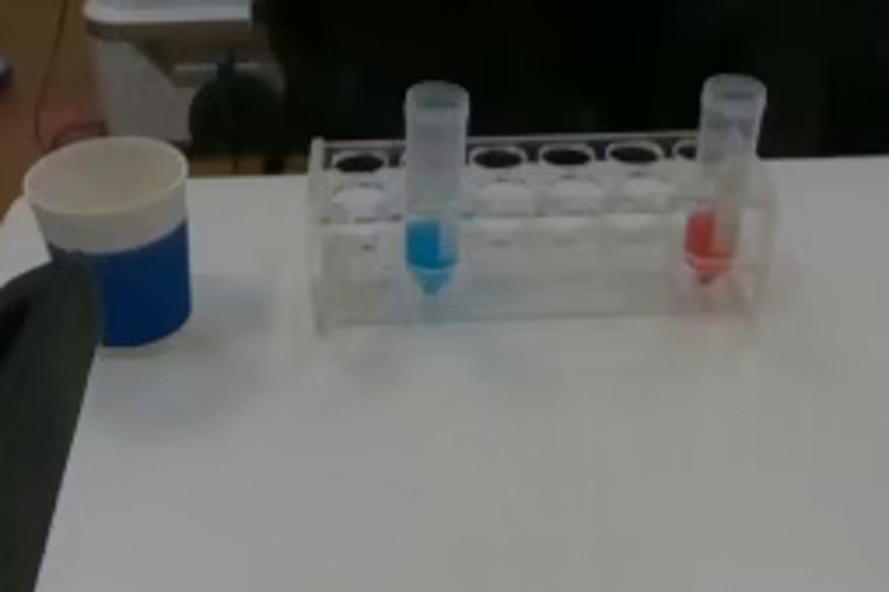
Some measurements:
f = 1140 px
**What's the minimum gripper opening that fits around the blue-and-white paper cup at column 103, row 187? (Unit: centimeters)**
6.3 centimeters

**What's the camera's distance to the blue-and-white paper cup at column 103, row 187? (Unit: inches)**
22.1 inches

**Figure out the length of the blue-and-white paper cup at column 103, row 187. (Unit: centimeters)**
10.4 centimeters

